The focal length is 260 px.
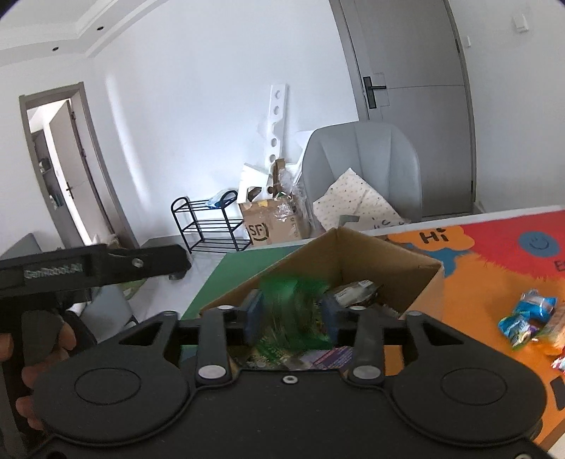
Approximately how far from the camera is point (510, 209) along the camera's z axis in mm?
1182

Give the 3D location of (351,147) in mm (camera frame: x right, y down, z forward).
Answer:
(253, -357, 1038)

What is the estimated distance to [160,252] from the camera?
0.465 ft

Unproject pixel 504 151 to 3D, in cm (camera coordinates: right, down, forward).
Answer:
(128.3, -48.8, 113.6)

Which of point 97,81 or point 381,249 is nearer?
point 381,249

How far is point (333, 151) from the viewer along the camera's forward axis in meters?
1.045

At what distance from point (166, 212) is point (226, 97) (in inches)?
50.95

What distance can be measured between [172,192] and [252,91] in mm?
1201

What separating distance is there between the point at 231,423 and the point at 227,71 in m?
2.128

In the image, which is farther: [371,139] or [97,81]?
[97,81]

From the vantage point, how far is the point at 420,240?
0.447 m

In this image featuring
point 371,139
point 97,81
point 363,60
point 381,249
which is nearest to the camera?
point 381,249

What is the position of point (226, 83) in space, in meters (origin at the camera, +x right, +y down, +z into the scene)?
(-0.487, -1.140, 1.736)

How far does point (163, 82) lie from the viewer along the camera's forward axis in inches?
70.69

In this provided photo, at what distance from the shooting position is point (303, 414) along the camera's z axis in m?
0.044

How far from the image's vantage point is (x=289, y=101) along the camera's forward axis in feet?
5.694

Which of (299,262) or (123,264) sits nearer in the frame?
(123,264)

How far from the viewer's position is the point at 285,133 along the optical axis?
72.17 inches

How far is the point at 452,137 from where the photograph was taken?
1.593m

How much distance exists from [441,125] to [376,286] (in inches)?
71.79

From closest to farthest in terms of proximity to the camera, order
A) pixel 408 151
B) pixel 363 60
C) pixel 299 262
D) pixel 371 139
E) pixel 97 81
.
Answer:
pixel 299 262
pixel 408 151
pixel 371 139
pixel 363 60
pixel 97 81

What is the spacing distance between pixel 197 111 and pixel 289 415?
223.3 centimetres

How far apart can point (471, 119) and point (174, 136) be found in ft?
7.901
